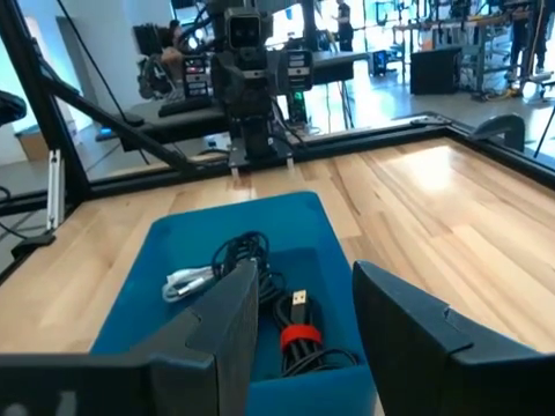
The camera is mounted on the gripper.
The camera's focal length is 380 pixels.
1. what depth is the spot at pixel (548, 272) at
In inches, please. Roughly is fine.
Maybe 13 inches.
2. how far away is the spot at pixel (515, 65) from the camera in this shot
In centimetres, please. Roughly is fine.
About 419 centimetres from the camera.
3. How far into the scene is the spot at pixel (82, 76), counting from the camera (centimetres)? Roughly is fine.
It's roughly 455 centimetres from the lens.
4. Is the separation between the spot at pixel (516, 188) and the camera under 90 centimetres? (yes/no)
Yes.
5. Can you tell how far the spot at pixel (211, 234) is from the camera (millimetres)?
I'd estimate 428 millimetres.
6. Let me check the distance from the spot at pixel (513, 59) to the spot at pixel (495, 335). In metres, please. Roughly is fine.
They're about 5.19 metres apart.
